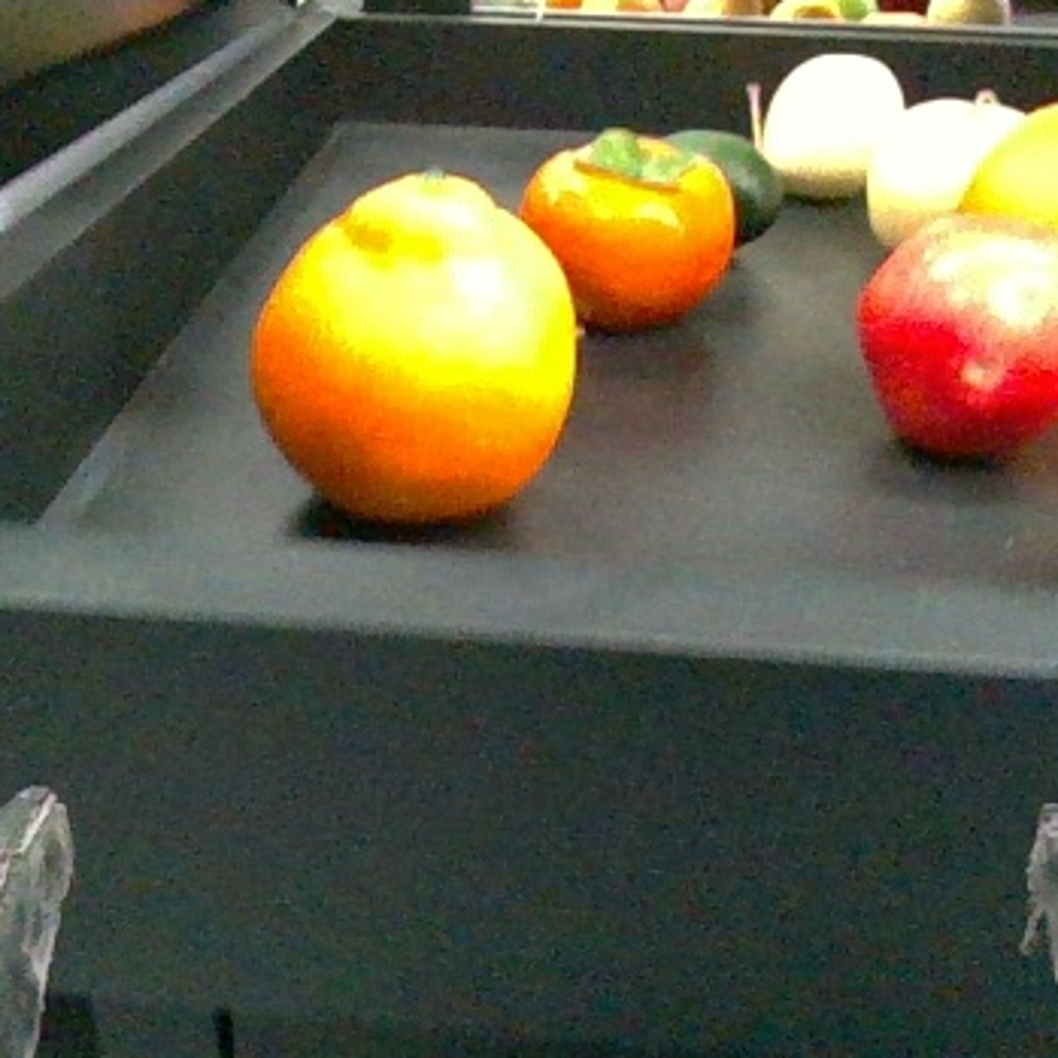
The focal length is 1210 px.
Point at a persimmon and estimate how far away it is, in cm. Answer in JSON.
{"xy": [635, 225], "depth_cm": 45.3}
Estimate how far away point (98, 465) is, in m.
0.35
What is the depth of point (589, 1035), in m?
0.21
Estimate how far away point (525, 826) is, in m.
0.19
